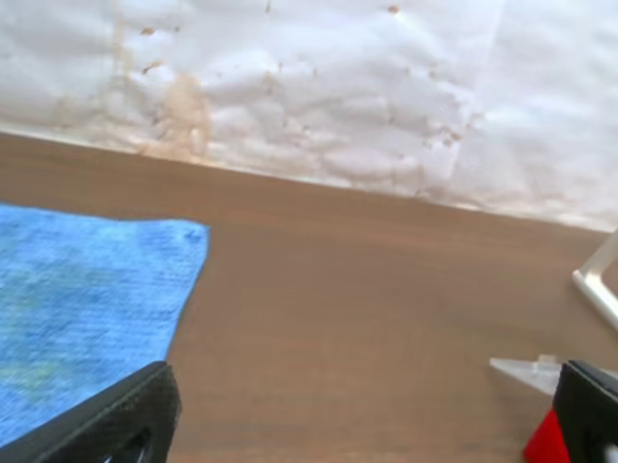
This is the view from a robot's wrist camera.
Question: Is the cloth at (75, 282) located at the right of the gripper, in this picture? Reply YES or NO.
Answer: NO

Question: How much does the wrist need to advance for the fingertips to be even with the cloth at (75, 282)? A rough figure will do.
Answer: 8 in or so.

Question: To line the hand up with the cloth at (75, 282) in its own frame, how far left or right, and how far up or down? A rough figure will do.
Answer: It's 9 in left and 4 in down in the gripper's frame.

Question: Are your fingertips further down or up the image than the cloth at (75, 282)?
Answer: The fingertips are further down in the image.

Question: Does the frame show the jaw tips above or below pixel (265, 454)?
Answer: In the frame, the jaw tips are above pixel (265, 454).

